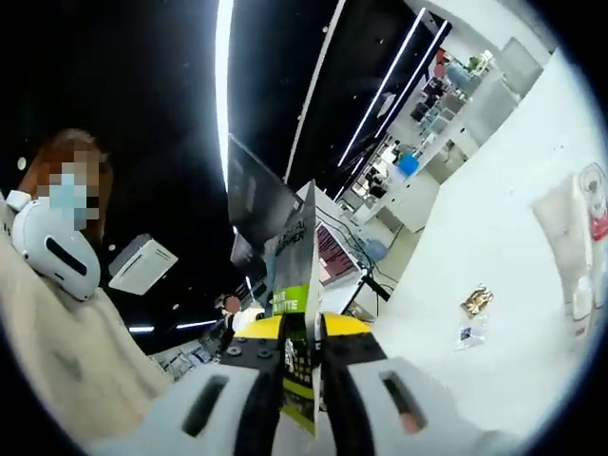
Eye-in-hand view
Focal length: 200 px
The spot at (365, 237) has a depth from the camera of 359.8 cm.
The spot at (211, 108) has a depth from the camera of 161.5 cm.
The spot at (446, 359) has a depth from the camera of 21.4 cm.
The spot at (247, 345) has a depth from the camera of 7.5 cm.
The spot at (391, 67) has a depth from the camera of 287.8 cm.
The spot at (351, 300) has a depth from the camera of 58.9 cm.
